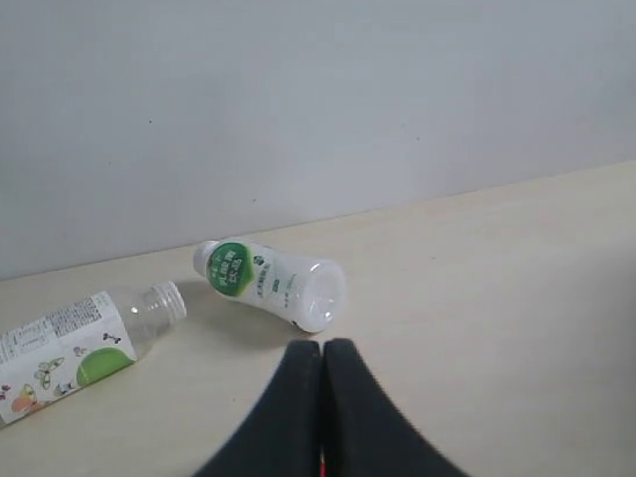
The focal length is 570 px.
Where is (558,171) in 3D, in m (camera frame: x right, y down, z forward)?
(0.286, -0.079, 0.681)

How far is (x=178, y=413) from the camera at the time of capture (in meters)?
0.448

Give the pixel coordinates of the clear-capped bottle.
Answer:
(63, 356)

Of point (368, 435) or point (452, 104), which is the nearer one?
point (368, 435)

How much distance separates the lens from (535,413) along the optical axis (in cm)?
37.8

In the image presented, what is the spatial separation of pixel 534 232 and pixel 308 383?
0.528 meters

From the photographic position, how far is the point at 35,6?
0.583 metres

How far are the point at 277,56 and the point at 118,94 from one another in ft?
0.597

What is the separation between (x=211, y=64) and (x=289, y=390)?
57.2 cm

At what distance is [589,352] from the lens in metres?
0.417

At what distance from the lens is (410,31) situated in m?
0.597

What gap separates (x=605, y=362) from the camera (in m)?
0.405

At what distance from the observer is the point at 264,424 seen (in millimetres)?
84

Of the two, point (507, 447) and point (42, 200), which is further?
point (42, 200)

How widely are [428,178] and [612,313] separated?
0.933 ft

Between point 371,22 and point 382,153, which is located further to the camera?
point 382,153

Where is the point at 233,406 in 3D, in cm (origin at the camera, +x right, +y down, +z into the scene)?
(-6.5, 12.9, 44.2)

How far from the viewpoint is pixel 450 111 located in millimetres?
642
